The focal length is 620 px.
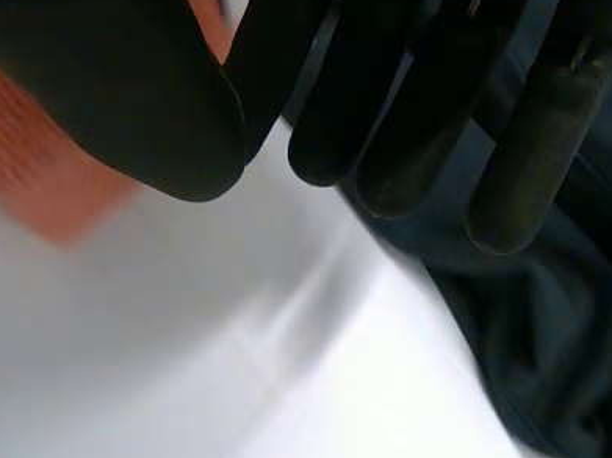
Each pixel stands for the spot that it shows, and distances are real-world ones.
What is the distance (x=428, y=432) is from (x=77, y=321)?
122mm

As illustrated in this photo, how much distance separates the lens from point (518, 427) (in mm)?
227

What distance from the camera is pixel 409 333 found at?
0.697 ft

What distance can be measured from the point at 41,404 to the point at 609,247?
0.616 feet

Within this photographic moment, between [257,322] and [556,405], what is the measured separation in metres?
0.12

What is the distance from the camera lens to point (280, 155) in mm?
198

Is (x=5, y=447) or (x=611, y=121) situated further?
(x=611, y=121)

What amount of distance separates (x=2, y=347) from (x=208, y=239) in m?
0.06

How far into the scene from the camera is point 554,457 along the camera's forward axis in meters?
0.22

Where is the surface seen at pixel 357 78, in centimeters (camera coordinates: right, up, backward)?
(1.1, 3.2, -13.1)

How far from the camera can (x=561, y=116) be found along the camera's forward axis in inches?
4.73

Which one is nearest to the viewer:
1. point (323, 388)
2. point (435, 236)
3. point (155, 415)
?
point (155, 415)

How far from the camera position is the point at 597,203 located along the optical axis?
205mm

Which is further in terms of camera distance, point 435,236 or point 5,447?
point 435,236

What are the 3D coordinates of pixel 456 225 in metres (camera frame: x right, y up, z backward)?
(0.051, 0.001, -0.209)

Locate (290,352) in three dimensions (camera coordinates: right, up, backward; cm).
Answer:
(-0.4, -3.4, -16.7)

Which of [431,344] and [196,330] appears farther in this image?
[431,344]

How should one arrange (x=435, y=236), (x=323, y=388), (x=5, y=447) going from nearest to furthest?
(x=5, y=447) < (x=323, y=388) < (x=435, y=236)

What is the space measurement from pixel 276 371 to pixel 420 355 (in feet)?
0.23

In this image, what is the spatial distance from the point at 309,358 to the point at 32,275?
7.9 centimetres

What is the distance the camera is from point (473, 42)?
129 millimetres

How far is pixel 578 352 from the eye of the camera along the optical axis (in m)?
0.22

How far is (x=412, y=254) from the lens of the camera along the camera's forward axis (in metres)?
0.21
